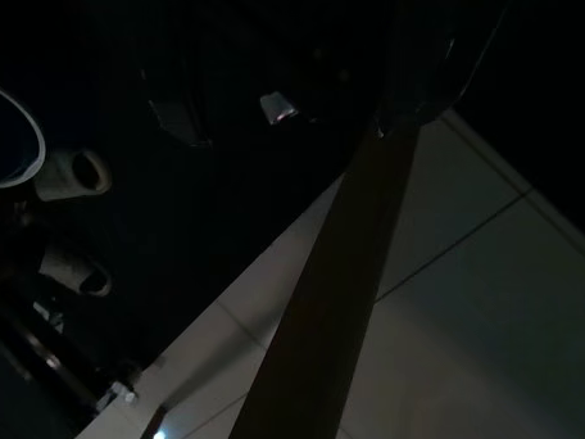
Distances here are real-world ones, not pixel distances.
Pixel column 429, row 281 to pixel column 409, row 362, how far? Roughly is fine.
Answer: 17 cm
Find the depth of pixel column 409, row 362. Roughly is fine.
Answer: 93 cm
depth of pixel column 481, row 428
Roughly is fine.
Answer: 93 cm
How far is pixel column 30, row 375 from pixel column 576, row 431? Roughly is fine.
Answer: 105 cm
